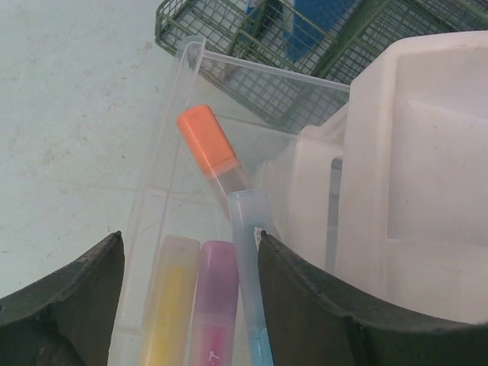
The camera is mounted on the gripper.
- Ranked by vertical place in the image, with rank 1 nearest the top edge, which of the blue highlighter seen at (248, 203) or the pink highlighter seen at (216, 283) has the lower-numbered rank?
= the blue highlighter
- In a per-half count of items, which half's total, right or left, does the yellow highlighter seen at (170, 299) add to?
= left
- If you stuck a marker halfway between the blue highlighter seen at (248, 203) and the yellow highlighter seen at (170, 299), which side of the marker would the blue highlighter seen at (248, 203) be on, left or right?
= right
